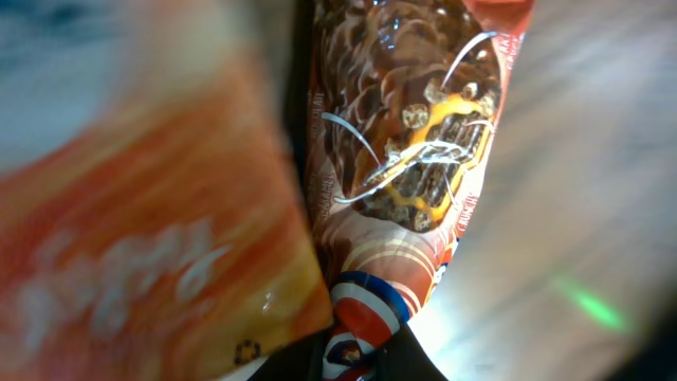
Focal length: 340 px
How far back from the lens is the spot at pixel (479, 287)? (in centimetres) Approximately 12.9 cm.
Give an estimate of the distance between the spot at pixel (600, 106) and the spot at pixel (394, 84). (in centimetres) Approximately 8.4 cm.
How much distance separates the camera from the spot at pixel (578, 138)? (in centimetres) Approximately 11.8 cm.
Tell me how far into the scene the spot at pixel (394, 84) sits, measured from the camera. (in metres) Approximately 0.081 m.
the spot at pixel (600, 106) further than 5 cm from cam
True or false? True.
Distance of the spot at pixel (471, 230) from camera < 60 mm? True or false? False.
